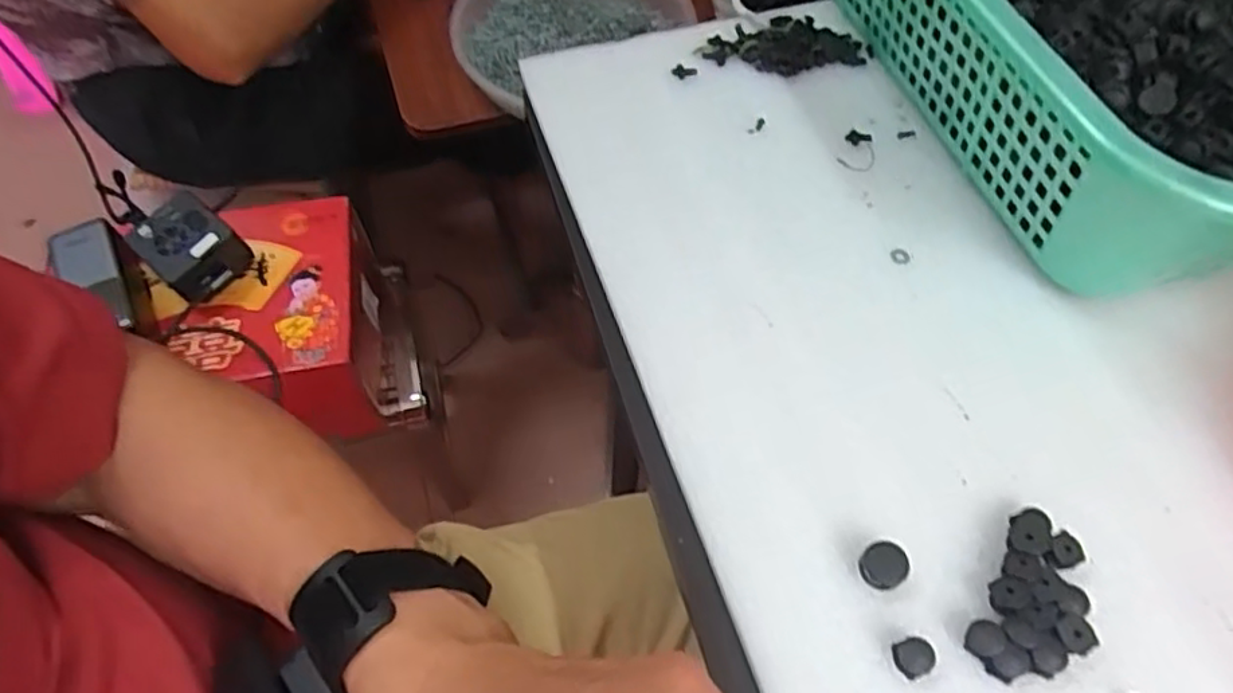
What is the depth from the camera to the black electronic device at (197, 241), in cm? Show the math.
Edges: (154, 210), (228, 284)
True size parallel to the image plane ≈ 9.6 cm
Size in the image = √((228 - 154)² + (284 - 210)²) = 105 px
Focal length ≈ 770 px
Depth = focal length × true size / size in the image = 770 × 9.6 / 105 = 70.4 cm
